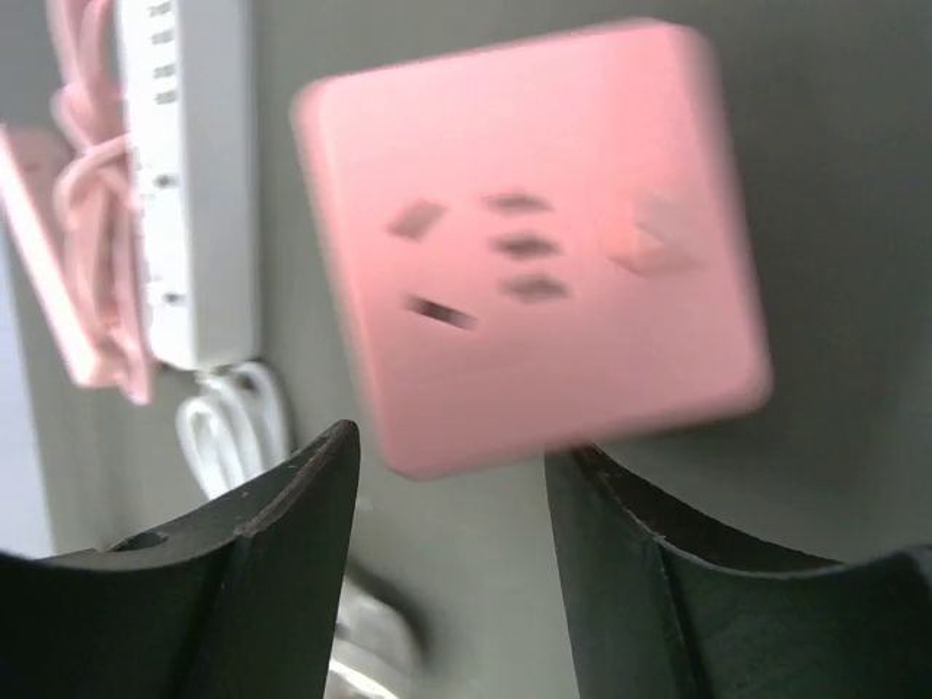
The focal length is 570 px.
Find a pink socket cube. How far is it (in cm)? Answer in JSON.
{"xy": [532, 222], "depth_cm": 8.5}
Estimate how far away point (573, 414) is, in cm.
9.3
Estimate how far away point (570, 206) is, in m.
0.09
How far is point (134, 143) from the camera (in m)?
0.24
